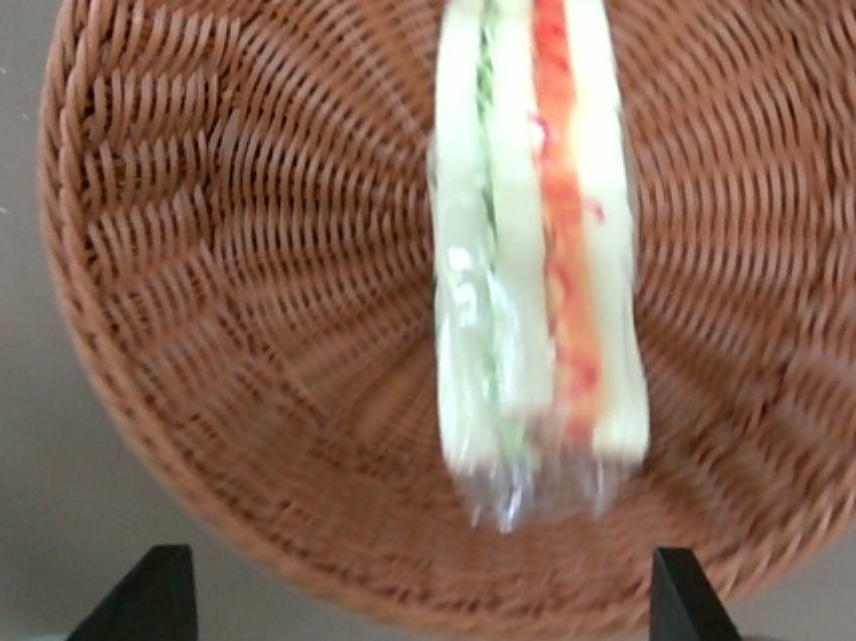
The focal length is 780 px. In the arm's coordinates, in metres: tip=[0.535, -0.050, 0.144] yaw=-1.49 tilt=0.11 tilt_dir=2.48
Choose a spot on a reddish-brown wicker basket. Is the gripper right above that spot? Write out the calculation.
Reddish-brown wicker basket: pixel (812, 49)
Where the gripper would land: (481, 353)
Error right in the image ≈ 0.110 m
Error up in the image ≈ 0.110 m
Image right, in the arm's axes = (cos(yaw), sin(yaw)) = (cos(-1.49), sin(-1.49)) = (0.081, -0.997)
Image up, in the arm's axes = (-sin(yaw), cos(yaw)) = (0.997, 0.081)
Move = error right × image right + error up × image up = 0.110 × (0.081, -0.997) + 0.110 × (0.997, 0.081) = (0.119, -0.101) m
Goal = tip + move = (0.535, -0.050) + (0.119, -0.101) = (0.654, -0.151) m
Distance to move = √(0.119² + (-0.101)²) = 0.156 m
Lined up (within 0.02 m)? 0.156 ≥ 0.02, so no
